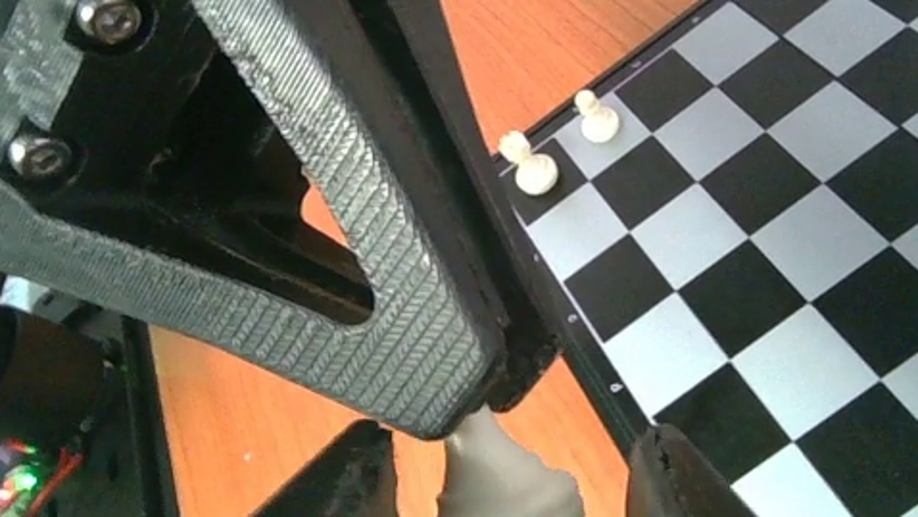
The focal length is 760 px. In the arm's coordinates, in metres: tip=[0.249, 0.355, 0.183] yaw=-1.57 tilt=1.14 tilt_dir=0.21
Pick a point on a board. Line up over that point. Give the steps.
Board: pixel (838, 256)
Where the gripper would land: (521, 452)
Gap right in the image ≈ 0.043 m
Gap up in the image ≈ 0.096 m
Image right, in the arm's axes = (cos(yaw), sin(yaw)) = (cos(-1.57), sin(-1.57)) = (0.001, -1.000)
Image up, in the arm's axes = (-sin(yaw), cos(yaw)) = (1.000, 0.001)
Move = gap right × image right + gap up × image up = 0.043 × (0.001, -1.000) + 0.096 × (1.000, 0.001) = (0.096, -0.043) m
Target = tip + move = (0.249, 0.355) + (0.096, -0.043) = (0.345, 0.312) m
Distance to move = √(0.096² + (-0.043)²) = 0.105 m
Lined up to begin with (within 0.02 m)? 0.105 ≥ 0.02, so no
